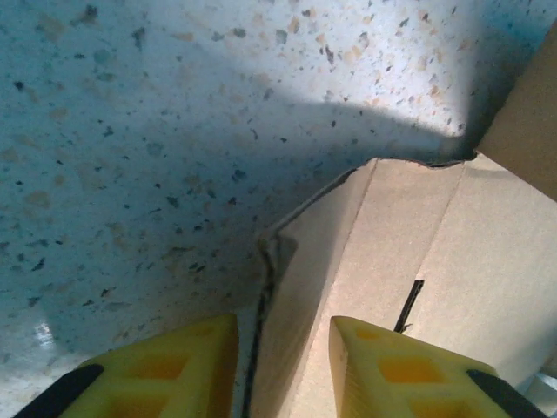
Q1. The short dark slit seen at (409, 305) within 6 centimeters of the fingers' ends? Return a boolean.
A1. false

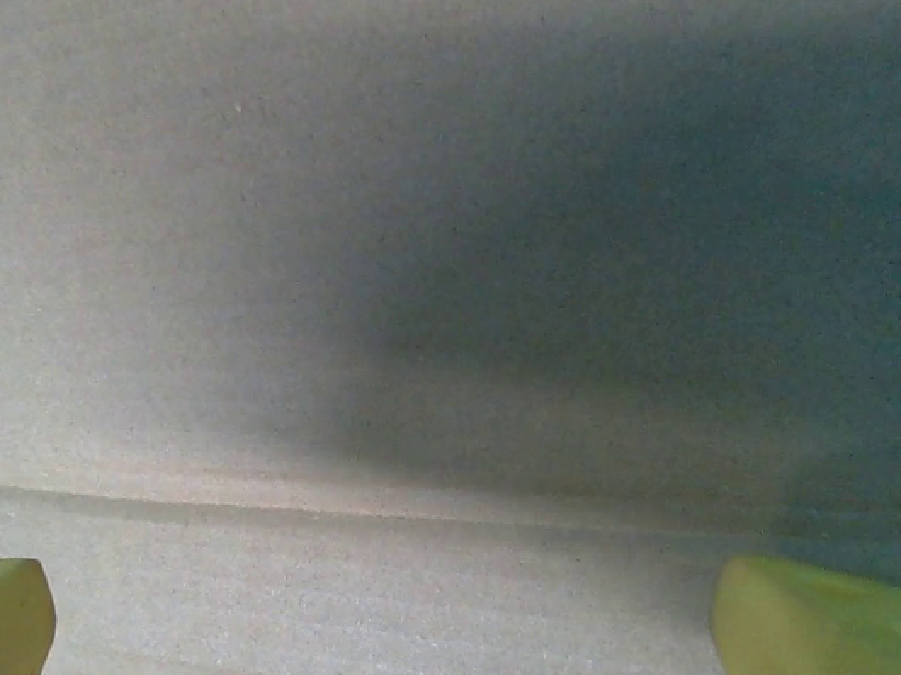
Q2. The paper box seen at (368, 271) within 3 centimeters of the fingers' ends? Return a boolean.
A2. false

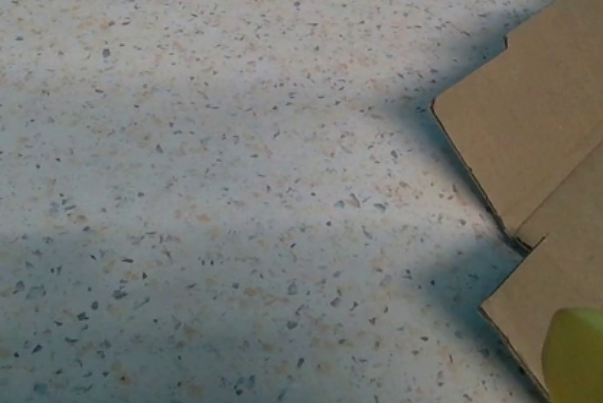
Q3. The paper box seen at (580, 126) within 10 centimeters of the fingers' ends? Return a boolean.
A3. false

